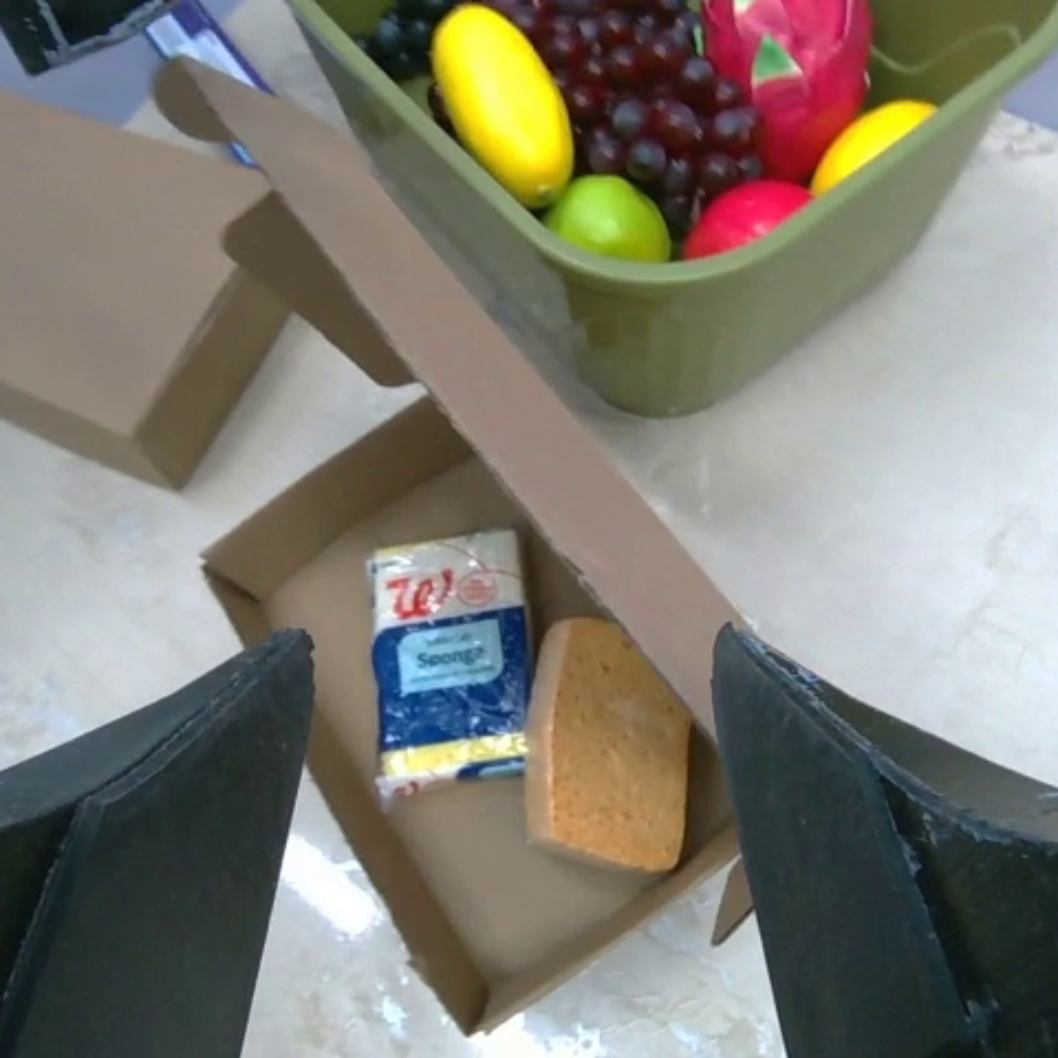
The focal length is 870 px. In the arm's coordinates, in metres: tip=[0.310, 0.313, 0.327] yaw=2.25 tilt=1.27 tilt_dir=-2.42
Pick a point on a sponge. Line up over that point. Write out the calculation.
Sponge: at (609, 726)
Spot straight below the gripper: (598, 799)
Error right in the image ≈ 0.007 m
Error up in the image ≈ 0.032 m
Image right, in the arm's axes = (cos(yaw), sin(yaw)) = (cos(2.25), sin(2.25)) = (-0.628, 0.778)
Image up, in the arm's axes = (-sin(yaw), cos(yaw)) = (-0.778, -0.628)
Move = error right * image right + error up * image up = 0.007 * (-0.628, 0.778) + 0.032 * (-0.778, -0.628) = (-0.029, -0.015) m
New position = tip + move = (0.310, 0.313) + (-0.029, -0.015) = (0.281, 0.298) m
Length of the move = sqrt((-0.029)^2 + (-0.015)^2) = 0.033 m
Lined up already (within 0.02 m)? 0.033 >= 0.02, so no
